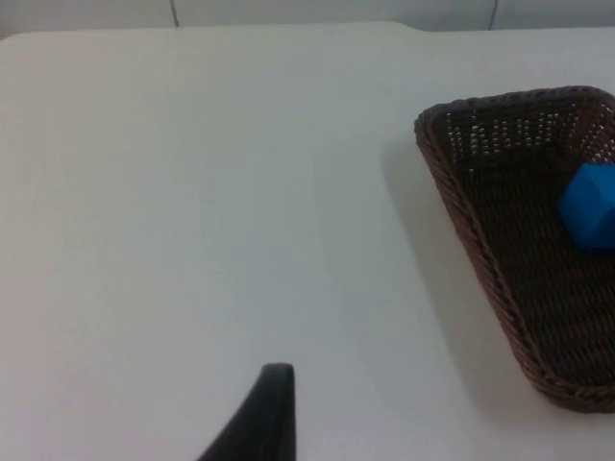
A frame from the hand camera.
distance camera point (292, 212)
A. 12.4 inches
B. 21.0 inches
B. 21.0 inches
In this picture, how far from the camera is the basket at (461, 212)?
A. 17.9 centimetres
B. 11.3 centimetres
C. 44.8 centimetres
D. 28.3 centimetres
C. 44.8 centimetres
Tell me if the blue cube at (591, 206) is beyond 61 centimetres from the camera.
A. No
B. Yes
A. No
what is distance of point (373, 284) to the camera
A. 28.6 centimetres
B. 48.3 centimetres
B. 48.3 centimetres
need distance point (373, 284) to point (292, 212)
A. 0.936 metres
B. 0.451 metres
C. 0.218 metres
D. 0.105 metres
D. 0.105 metres
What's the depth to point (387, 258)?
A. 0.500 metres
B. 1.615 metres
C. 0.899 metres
A. 0.500 metres
